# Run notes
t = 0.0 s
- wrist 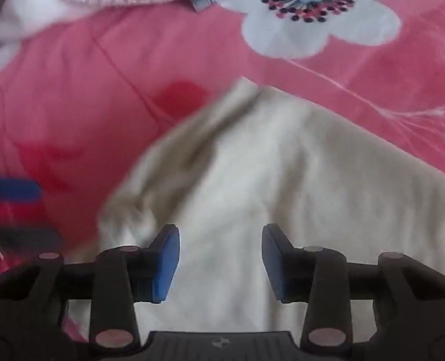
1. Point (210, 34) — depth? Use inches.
15.0 inches
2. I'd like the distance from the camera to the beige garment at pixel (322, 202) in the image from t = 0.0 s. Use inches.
8.7 inches
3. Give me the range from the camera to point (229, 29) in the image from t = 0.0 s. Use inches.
15.2 inches
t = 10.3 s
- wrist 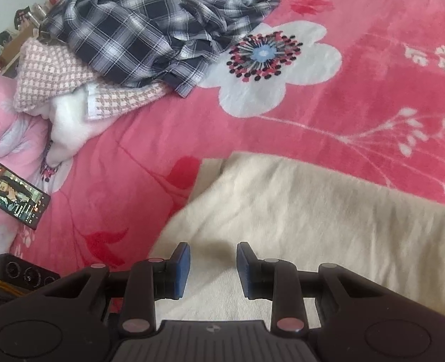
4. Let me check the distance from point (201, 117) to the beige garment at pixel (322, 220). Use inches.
9.3 inches
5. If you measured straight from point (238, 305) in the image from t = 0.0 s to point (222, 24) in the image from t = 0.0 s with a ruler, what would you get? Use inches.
12.4 inches
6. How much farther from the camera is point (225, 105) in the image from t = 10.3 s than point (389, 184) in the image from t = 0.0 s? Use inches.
5.6 inches
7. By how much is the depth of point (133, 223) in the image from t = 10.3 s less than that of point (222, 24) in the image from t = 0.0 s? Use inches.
3.2 inches
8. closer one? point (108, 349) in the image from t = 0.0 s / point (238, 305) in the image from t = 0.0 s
point (108, 349) in the image from t = 0.0 s
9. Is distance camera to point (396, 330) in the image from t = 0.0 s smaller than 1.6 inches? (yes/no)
no
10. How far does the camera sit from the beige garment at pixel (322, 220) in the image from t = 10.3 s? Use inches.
7.3 inches
